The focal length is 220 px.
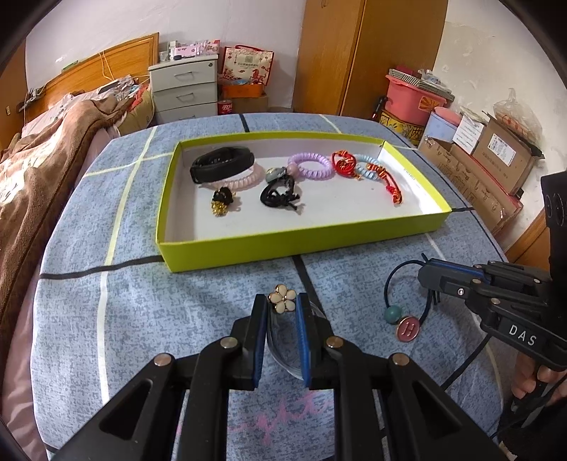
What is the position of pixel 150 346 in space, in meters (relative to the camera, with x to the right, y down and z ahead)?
(-0.083, 0.065, 0.110)

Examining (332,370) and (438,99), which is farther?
(438,99)

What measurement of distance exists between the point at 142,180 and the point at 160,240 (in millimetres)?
132

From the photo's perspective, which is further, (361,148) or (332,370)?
(361,148)

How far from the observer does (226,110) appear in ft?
4.010

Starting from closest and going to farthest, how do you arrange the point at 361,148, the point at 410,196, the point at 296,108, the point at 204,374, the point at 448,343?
the point at 204,374 → the point at 448,343 → the point at 410,196 → the point at 361,148 → the point at 296,108

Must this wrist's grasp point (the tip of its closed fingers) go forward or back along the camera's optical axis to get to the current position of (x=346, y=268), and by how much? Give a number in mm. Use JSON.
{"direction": "forward", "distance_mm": 31}

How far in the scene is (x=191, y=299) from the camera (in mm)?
134

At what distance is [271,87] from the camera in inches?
55.39

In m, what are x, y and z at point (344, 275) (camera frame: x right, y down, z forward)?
(0.049, 0.024, 0.158)

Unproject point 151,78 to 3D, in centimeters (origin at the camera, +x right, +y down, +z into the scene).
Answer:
(-69.5, -89.5, 76.1)

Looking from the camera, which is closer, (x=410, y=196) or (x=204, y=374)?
(x=204, y=374)

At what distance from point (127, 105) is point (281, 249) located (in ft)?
3.798

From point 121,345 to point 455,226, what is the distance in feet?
1.186

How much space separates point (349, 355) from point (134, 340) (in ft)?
0.423

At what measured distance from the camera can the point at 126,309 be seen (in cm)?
12.0

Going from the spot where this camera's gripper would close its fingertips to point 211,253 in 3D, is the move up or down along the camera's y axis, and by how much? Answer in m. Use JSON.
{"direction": "up", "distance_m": 0.029}

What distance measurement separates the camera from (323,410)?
9.8 cm

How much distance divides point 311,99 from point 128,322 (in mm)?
1485

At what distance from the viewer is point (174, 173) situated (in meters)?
0.183

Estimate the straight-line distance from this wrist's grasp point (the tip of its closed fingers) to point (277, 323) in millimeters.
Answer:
15

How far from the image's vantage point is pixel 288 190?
20.8 centimetres

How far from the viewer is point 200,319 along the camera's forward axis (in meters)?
0.127

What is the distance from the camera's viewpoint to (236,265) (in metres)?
0.154

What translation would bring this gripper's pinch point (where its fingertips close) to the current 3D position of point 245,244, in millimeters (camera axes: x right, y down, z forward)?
(-22, -34, 6)

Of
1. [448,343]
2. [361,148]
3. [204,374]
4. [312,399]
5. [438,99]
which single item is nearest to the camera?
[204,374]

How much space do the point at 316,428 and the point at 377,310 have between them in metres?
0.092
